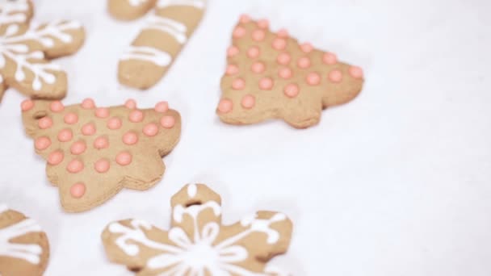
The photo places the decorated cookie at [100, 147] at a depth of 37.5 centimetres.
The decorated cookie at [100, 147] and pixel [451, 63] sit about 17.0 centimetres from each other.
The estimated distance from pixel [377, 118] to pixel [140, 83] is 11.2 centimetres.
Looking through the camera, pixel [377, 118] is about 38.8 centimetres away.
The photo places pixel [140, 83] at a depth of 40.1 centimetres.
